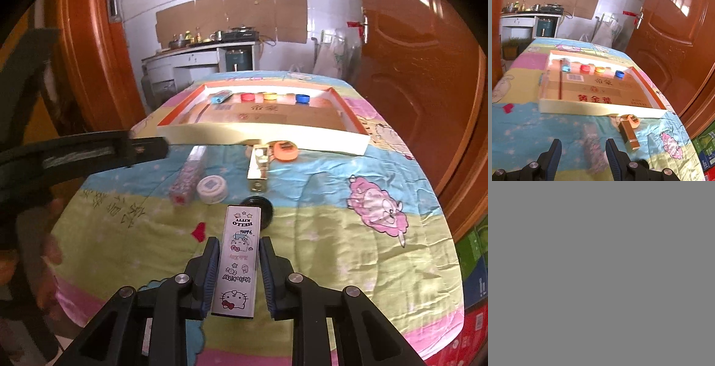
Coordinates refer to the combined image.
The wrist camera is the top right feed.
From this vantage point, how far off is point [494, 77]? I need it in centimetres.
The depth is 18.4 cm.
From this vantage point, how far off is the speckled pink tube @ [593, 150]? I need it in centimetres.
The depth is 14.9 cm.
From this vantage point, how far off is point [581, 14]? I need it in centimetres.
The depth is 177.2 cm.
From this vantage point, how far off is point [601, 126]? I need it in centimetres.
The depth is 20.8 cm.
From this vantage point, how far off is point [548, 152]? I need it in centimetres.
The depth is 7.9 cm.
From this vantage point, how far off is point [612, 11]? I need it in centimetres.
The depth is 188.3 cm.
